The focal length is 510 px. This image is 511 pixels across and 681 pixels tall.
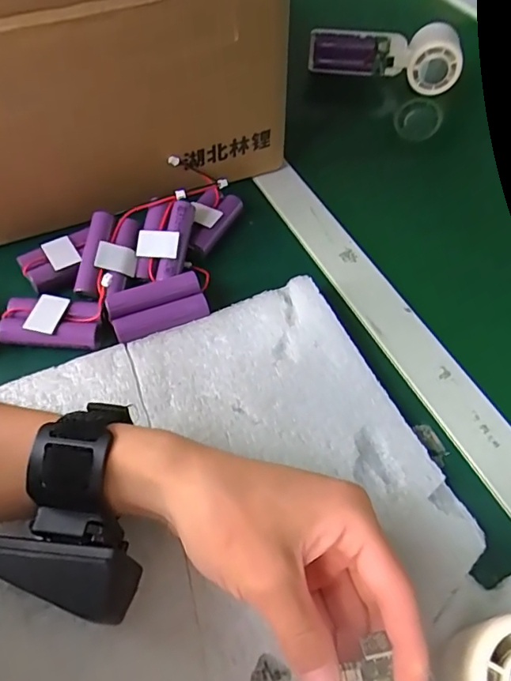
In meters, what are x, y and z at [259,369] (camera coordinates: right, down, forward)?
(0.003, 0.019, 0.333)

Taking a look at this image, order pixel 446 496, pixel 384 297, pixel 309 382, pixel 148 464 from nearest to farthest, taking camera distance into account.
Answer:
1. pixel 148 464
2. pixel 446 496
3. pixel 309 382
4. pixel 384 297

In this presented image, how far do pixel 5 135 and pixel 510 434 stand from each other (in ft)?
1.269

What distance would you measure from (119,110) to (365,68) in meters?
0.345

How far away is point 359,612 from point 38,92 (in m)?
0.354

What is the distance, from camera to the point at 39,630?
245 mm

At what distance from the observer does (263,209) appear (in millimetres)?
447

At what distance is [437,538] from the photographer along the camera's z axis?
0.275m

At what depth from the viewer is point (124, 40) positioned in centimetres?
31.9

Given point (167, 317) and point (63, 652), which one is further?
point (167, 317)

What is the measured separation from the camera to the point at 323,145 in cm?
66.3

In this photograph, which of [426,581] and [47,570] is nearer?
[47,570]

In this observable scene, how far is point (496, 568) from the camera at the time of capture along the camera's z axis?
27.0cm

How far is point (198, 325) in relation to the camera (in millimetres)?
355

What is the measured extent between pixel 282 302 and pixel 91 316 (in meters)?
0.133

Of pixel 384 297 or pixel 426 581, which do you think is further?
pixel 384 297

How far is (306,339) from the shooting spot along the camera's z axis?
347mm

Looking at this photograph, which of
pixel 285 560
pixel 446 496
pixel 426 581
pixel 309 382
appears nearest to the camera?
pixel 285 560

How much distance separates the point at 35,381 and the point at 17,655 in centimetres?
15.3

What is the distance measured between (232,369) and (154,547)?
4.63 inches

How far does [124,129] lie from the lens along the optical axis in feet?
1.240

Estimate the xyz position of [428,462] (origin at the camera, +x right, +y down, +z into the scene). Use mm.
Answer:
(102, 72, 301)

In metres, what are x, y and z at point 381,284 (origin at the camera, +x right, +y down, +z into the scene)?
(0.098, -0.044, 0.396)
